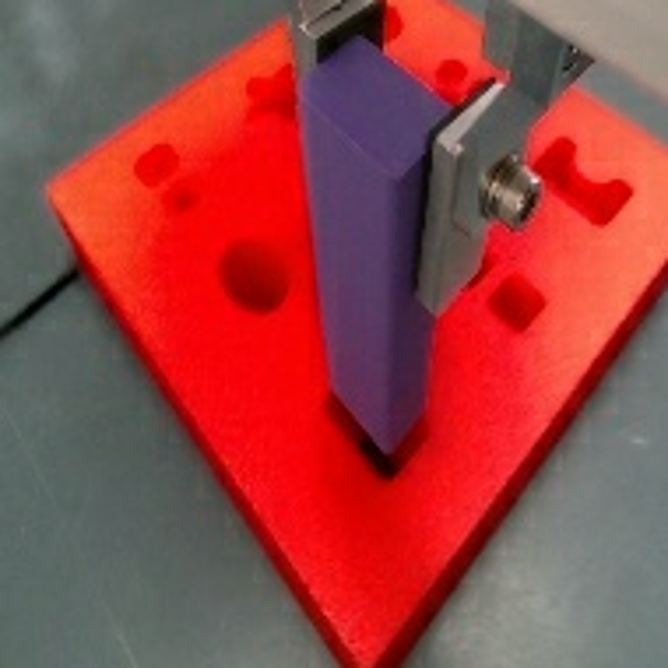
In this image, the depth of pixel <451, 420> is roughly 20.5 centimeters.
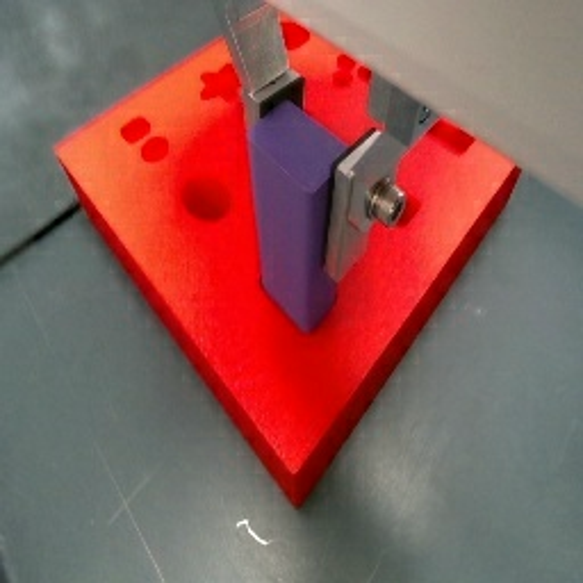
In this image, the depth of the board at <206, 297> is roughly 17.7 centimeters.
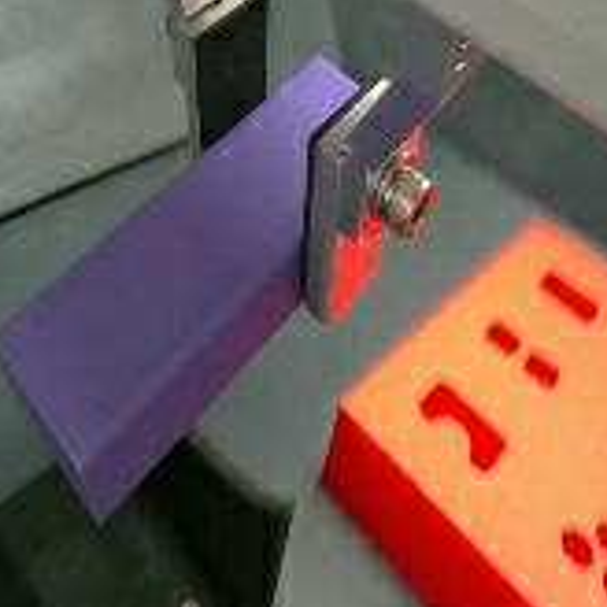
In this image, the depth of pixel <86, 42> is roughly 45.6 centimeters.
